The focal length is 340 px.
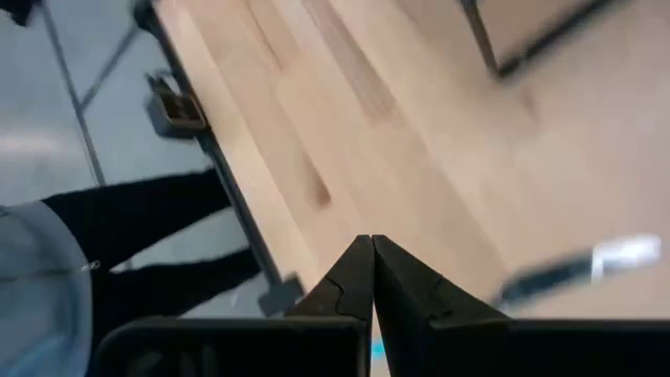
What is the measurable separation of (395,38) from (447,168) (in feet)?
0.375

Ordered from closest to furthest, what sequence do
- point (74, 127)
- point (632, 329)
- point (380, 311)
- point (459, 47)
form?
1. point (632, 329)
2. point (380, 311)
3. point (459, 47)
4. point (74, 127)

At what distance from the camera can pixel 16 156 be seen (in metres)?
2.845

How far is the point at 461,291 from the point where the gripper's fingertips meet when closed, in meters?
0.044

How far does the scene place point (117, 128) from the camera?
6.843 ft

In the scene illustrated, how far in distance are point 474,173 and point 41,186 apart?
3397mm

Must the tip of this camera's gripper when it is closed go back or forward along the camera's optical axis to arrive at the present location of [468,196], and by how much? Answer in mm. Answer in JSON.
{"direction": "forward", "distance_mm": 141}

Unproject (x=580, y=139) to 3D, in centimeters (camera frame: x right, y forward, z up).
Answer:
(15.6, 21.5, 3.3)

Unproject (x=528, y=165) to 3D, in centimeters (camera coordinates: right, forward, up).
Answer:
(13.0, 23.0, 1.8)

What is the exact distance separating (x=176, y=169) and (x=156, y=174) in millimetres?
183

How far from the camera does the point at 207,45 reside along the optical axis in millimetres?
383

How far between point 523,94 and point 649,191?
0.093 meters

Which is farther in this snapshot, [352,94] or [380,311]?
[352,94]

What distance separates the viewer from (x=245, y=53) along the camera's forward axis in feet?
1.167

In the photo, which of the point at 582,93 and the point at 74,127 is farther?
the point at 74,127

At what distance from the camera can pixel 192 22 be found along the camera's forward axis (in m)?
0.396

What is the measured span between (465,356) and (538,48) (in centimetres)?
24.6

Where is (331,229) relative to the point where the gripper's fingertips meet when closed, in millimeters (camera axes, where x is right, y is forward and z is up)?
(-16, 200, -16)

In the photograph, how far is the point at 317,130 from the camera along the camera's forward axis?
12.33 inches

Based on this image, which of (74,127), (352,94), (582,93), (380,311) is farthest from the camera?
(74,127)

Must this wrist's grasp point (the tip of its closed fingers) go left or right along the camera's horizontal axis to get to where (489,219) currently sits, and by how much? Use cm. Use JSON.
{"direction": "right", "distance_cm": 9.9}

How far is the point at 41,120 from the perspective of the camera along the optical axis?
8.609 feet

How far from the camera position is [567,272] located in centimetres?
22.1

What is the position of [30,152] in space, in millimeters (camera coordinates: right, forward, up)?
(-2470, 2713, 317)

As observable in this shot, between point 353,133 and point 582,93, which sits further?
point 353,133

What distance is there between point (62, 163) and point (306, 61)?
2.919m

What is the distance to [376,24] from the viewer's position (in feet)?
0.928
